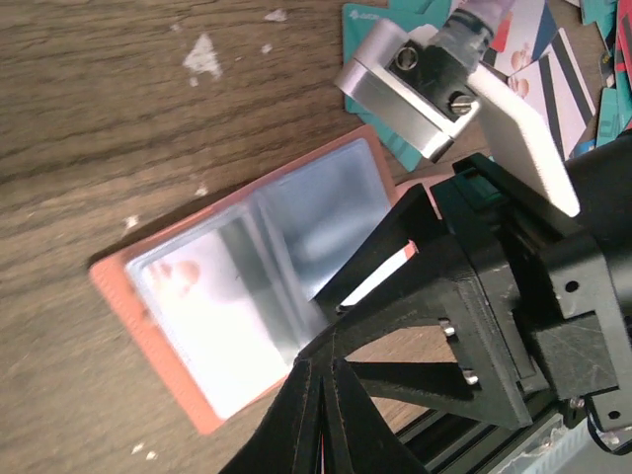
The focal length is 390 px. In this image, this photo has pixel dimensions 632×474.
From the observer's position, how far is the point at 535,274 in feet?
0.32

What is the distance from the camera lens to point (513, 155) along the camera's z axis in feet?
0.38

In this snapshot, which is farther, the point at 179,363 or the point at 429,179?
the point at 429,179

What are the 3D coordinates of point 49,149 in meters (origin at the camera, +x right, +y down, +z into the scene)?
(-0.105, -0.035, 0.148)

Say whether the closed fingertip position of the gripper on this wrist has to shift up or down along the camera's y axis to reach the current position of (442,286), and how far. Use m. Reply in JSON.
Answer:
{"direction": "up", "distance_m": 0.022}

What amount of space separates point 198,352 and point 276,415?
0.13 meters

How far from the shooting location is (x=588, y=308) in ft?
0.30

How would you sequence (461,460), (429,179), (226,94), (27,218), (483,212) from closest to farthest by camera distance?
(483,212) < (27,218) < (226,94) < (429,179) < (461,460)

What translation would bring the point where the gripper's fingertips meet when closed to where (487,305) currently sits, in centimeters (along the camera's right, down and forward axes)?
(4.5, -1.7, 1.0)

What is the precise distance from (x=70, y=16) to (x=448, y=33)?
0.14m

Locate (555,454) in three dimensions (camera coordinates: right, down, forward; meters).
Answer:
(0.238, 0.216, 0.386)

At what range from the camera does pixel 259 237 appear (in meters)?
0.19

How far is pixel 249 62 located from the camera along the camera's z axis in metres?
0.18

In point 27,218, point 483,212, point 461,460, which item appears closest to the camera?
point 483,212

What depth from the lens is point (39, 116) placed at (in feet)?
0.48

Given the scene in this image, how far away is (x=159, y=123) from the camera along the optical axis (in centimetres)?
16.6

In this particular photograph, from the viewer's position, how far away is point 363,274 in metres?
0.17

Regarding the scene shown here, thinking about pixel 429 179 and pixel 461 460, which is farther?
pixel 461 460

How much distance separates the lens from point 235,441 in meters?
0.21

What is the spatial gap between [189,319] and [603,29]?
38.2 centimetres

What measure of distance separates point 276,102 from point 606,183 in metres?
0.14

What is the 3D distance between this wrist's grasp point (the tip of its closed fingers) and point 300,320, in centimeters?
11.3

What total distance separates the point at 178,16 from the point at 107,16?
0.089 ft

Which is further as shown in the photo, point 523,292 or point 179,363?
point 179,363

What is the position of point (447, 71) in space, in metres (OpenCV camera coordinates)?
(0.034, -0.045, 0.102)

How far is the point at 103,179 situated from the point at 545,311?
16.6 centimetres

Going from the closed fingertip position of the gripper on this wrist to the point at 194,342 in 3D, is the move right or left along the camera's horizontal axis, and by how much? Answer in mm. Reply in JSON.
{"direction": "left", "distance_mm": 59}
